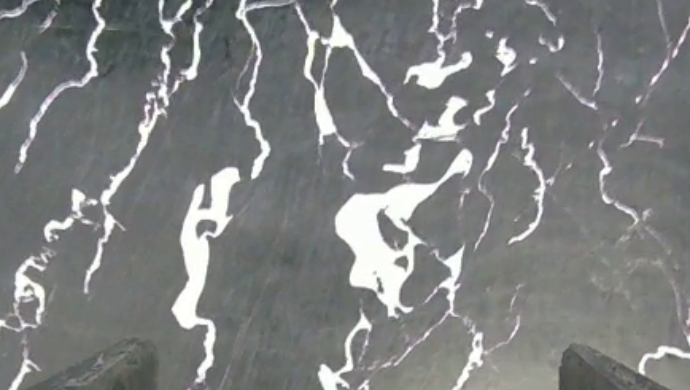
### How long would a straight line from the point at (612, 66) to the point at (353, 290) be in cm?
11.8

### distance from the point at (395, 142) to the point at (514, 196) in cm?
4.2

### Estimate the distance from the camera to the point at (27, 349). (in cm)
19.7

### Need depth of the point at (630, 215) from the camera. (in cm)
21.0

### How far would I have to move to get from the point at (5, 97) to the point at (630, 215) in a straight line in cm?
20.6

### What's the range from the camera to the point at (5, 97) in cm?
23.6

### Which is nearer in depth, the point at (612, 66) or the point at (353, 290)?
point at (353, 290)

